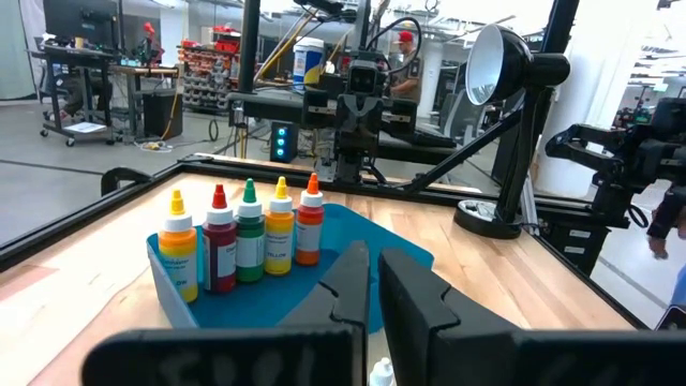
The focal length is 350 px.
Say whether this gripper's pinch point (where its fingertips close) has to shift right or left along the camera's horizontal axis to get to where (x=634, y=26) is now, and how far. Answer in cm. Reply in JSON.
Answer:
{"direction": "right", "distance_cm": 245.6}

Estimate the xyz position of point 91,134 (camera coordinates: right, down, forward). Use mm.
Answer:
(-2426, -589, 3275)

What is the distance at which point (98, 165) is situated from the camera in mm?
2692

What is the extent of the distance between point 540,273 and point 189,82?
4.678m

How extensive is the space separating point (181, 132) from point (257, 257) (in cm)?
387.3

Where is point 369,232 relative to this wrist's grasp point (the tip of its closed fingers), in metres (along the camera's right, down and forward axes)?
(0.020, 0.027, 0.337)

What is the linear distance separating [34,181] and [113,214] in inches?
98.66

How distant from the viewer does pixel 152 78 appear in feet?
12.800

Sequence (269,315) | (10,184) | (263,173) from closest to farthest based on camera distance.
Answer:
(269,315), (263,173), (10,184)

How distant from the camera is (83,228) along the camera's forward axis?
18.79 inches

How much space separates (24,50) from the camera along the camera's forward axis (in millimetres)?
3860

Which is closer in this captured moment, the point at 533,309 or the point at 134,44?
the point at 533,309

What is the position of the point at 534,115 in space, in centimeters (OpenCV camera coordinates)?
(33.5, -14.4, 61.2)

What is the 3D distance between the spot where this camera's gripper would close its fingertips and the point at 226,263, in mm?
303

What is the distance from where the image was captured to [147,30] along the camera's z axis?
3.884 meters

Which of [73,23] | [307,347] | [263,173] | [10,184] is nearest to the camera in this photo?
[307,347]

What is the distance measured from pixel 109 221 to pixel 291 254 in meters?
0.290

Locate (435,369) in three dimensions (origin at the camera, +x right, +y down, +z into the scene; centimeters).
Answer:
(1.6, 3.0, 6.0)

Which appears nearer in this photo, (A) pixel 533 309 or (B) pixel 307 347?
(B) pixel 307 347

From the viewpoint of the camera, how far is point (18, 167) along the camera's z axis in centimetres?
247.7

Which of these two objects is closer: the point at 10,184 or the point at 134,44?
the point at 10,184

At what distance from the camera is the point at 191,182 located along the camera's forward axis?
690mm

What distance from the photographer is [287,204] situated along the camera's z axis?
0.401 meters

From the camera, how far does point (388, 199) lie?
72.6 centimetres

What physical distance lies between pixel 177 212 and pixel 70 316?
150 mm

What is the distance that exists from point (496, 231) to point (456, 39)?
3.655 meters

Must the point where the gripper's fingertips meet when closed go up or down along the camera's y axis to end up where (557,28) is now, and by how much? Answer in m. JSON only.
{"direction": "up", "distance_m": 0.341}
